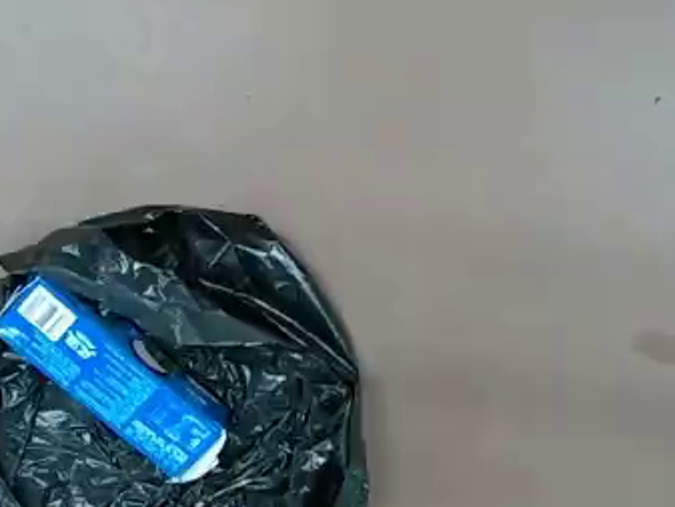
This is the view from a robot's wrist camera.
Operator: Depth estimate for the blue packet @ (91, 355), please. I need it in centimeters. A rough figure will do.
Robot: 55 cm
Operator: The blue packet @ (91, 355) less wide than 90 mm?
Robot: yes
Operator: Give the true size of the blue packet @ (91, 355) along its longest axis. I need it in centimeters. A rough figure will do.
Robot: 19 cm
